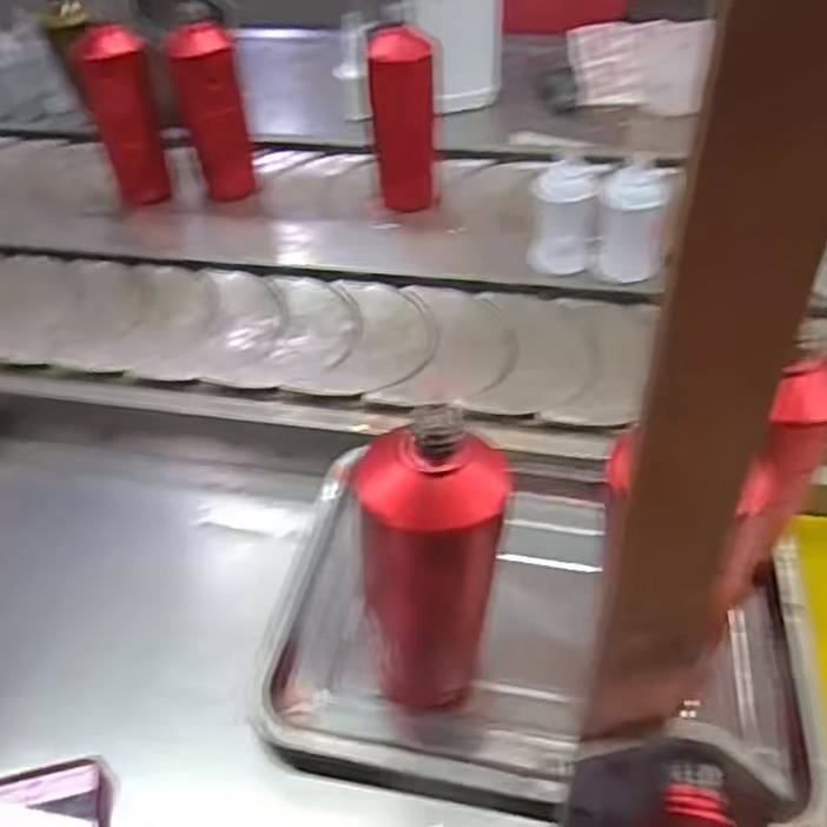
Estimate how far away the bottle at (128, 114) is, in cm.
95.1
